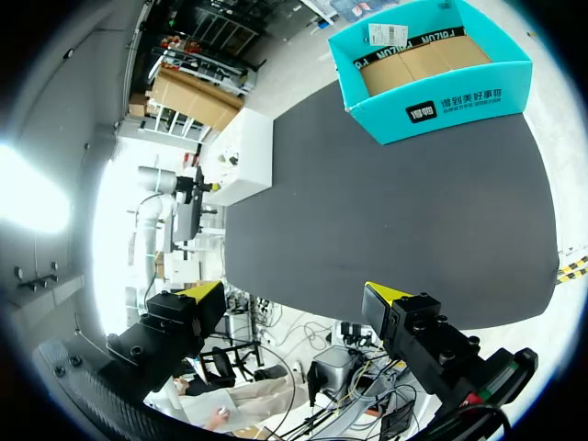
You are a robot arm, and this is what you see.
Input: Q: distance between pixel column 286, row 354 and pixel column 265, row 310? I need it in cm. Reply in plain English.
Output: Around 49.9cm, point to point.
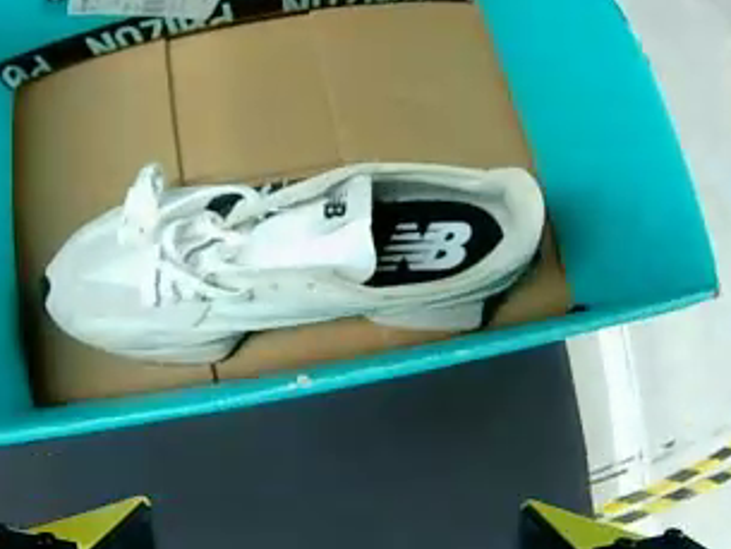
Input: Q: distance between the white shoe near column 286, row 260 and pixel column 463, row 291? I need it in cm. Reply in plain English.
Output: Around 9.0cm, point to point.
